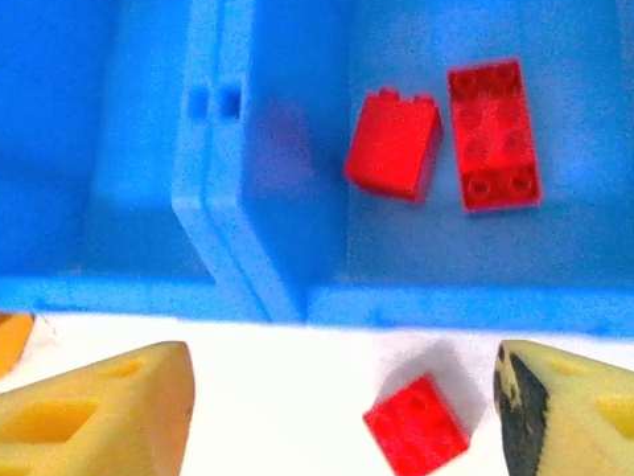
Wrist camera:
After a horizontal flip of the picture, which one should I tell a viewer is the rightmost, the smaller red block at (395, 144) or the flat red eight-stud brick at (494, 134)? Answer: the smaller red block
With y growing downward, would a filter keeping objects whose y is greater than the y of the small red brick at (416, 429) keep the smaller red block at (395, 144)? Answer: no
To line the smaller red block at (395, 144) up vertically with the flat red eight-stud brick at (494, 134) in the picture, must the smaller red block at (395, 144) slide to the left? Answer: no
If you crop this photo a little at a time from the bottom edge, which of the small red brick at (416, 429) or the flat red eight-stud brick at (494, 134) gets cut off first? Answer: the small red brick
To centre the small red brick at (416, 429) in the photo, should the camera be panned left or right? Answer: right
